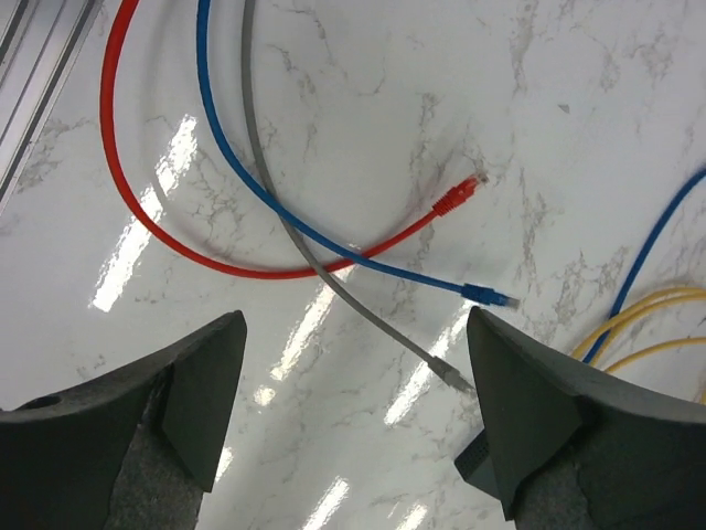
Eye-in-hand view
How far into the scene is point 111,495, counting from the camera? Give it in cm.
7.1
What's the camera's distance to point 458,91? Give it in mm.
305
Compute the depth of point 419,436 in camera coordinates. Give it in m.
0.408
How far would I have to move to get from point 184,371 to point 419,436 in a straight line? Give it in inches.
13.9
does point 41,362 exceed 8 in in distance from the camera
yep
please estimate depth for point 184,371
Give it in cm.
9.8
